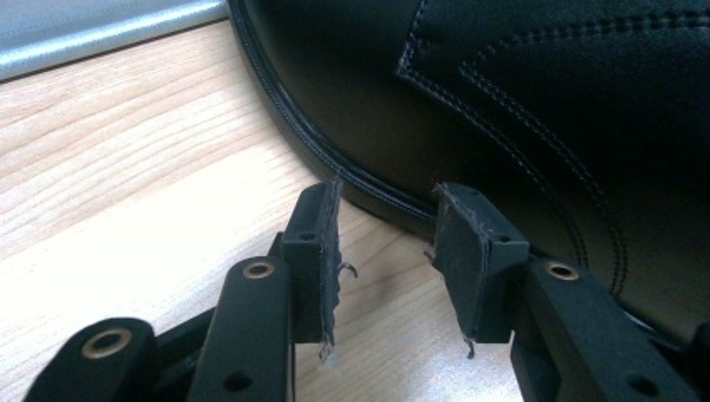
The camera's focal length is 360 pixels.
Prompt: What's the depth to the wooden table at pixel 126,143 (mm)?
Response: 152 mm.

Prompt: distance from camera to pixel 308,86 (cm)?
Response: 12 cm.

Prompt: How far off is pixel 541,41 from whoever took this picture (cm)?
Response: 8 cm.

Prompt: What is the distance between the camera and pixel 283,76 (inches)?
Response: 5 in.

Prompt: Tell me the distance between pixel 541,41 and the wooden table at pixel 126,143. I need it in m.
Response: 0.16 m.

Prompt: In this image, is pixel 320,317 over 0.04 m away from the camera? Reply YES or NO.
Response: YES.

